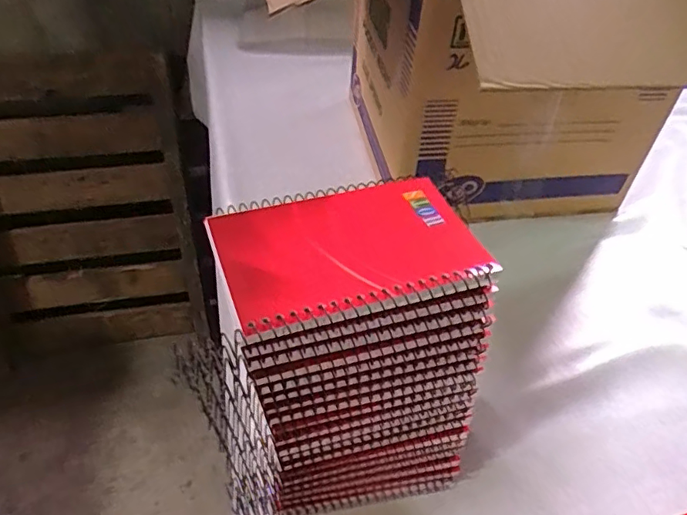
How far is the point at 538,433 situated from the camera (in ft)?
1.475

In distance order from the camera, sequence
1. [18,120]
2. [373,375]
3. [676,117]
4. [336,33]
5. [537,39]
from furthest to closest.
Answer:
[18,120]
[336,33]
[676,117]
[537,39]
[373,375]

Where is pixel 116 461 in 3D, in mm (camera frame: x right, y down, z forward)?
(-496, 446, 1202)

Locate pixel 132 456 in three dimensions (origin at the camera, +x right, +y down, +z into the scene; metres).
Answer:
(-0.465, 0.439, 1.211)

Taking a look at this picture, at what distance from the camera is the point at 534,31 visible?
0.407 meters

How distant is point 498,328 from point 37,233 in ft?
3.600

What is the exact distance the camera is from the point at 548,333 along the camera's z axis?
1.732 feet

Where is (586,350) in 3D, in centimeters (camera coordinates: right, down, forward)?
(23.1, 8.8, 52.1)

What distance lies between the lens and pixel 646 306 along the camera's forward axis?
558mm

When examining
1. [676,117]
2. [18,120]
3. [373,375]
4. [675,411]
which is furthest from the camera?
[18,120]

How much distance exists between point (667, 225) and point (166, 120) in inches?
38.73

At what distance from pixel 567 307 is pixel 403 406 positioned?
29.1 centimetres

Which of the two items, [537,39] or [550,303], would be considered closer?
[537,39]

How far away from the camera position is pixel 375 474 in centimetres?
37.4

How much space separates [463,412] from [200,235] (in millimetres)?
1057

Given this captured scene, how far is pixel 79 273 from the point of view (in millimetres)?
1302

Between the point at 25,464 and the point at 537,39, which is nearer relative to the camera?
the point at 537,39

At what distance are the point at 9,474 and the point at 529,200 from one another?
1172 mm

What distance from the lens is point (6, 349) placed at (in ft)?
4.255

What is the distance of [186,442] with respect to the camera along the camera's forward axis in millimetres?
1228

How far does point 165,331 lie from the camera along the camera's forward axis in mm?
1399

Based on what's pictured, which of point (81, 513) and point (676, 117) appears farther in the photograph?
point (81, 513)

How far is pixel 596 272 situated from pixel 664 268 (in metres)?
0.085
